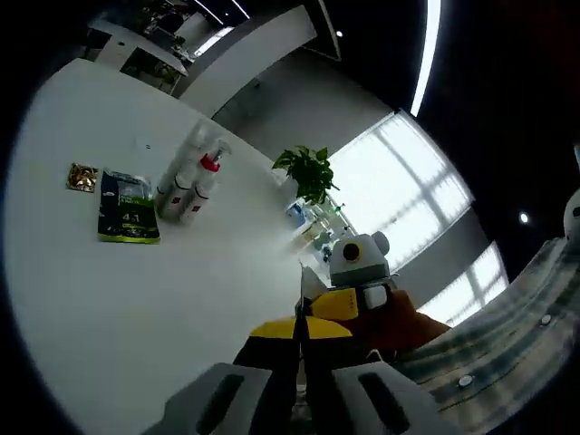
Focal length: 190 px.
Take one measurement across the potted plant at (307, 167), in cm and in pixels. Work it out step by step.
Actual span ≈ 32.3 cm
Opposite edges: (292, 149), (326, 191)
Span in pixels = √((326 - 292)² + (191 - 149)²) = 54 px
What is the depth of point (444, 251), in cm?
198.6
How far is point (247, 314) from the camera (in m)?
0.334
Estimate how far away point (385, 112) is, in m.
2.183
